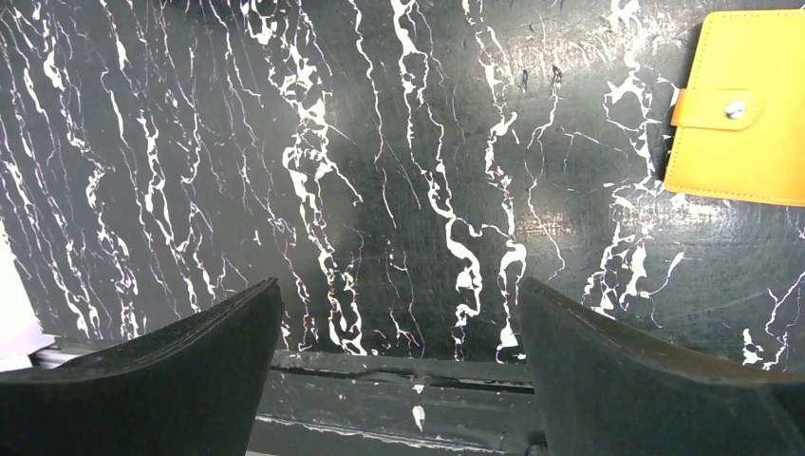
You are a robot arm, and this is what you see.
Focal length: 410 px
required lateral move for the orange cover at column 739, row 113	right
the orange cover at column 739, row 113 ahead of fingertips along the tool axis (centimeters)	12.1
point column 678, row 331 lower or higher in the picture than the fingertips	lower
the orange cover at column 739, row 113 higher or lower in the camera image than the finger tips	higher
